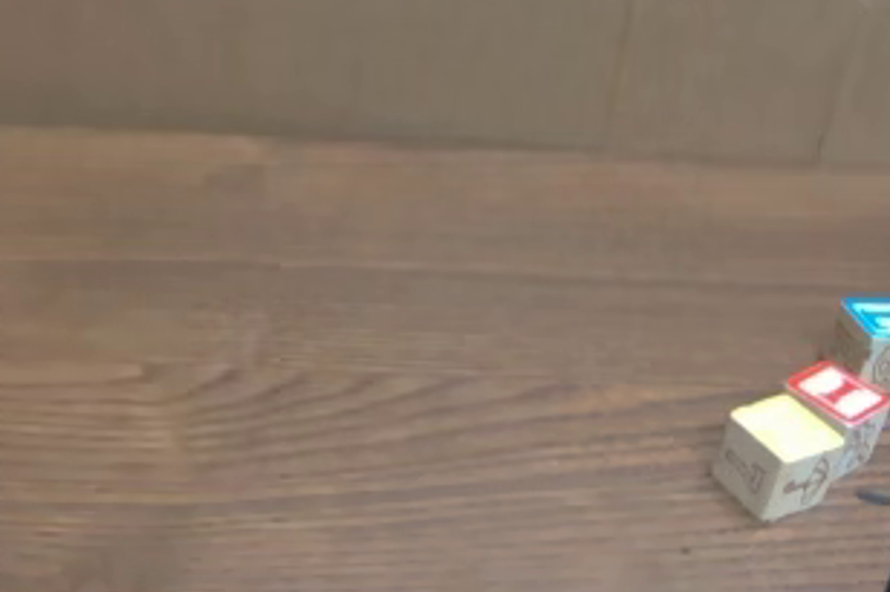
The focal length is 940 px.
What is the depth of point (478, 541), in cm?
32.1
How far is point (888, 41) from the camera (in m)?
0.590
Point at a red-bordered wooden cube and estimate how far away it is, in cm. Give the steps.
Pixel: (839, 397)
Opposite edges: (821, 362), (871, 449)
Apparent size = sqrt((871 - 821)^2 + (449 - 362)^2) = 100 px
True size: about 3.7 cm
Depth = focal length * true size / apparent size = 940 * 3.7 / 100 = 34.8 cm
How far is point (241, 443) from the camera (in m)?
0.359
